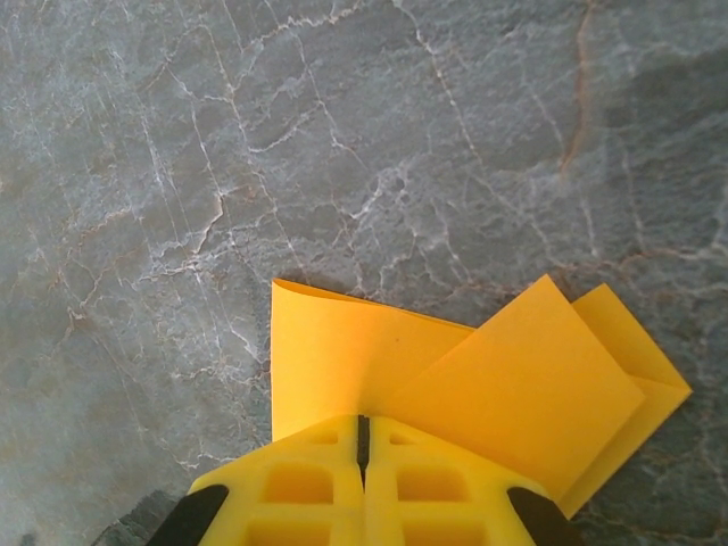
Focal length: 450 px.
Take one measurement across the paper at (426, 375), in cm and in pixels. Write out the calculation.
True size ≈ 7.7 cm
Edge pixels: (272, 351), (669, 413)
Apparent size = √((669 − 272)² + (413 − 351)²) = 402 px
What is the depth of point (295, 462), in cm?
6.9
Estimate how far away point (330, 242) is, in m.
0.090
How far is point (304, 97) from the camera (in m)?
0.086
